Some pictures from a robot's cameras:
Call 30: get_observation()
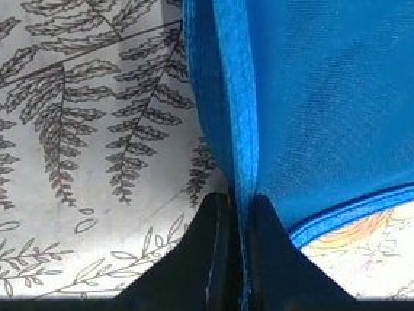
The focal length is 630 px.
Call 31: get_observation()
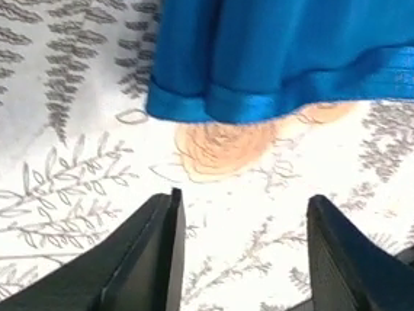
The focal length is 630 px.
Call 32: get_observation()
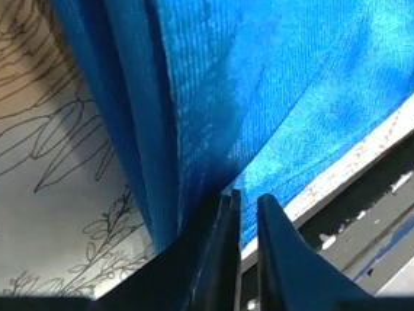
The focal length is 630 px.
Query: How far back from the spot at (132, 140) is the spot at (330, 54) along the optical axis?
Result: 3.6 cm
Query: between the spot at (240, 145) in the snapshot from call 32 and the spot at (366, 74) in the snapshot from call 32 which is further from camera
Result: the spot at (366, 74) in the snapshot from call 32
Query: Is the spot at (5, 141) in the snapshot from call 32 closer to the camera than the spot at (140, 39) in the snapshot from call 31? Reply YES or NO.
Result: YES
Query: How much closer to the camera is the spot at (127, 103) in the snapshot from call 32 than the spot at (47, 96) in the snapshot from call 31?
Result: 5.8 cm
